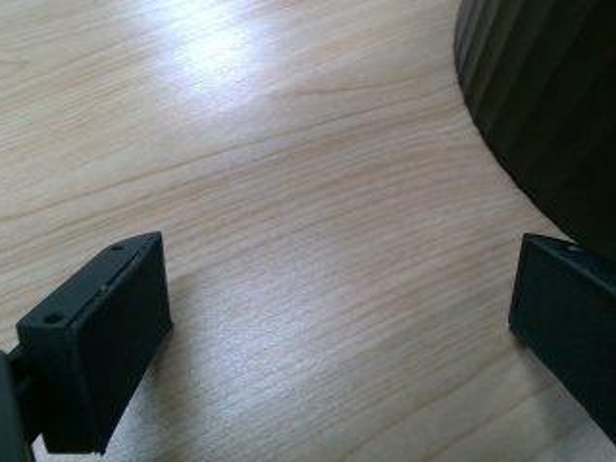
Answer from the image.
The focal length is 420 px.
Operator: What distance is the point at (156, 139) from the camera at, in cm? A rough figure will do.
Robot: 13 centimeters or so.
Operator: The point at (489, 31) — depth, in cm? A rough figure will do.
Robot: Somewhere near 11 centimeters.
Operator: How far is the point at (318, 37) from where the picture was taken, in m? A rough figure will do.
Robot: Depth: 0.15 meters.
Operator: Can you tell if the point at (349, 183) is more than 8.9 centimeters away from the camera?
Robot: yes
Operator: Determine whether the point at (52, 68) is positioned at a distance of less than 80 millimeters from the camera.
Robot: no
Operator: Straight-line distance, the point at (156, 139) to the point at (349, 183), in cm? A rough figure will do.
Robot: Roughly 6 centimeters in a straight line.
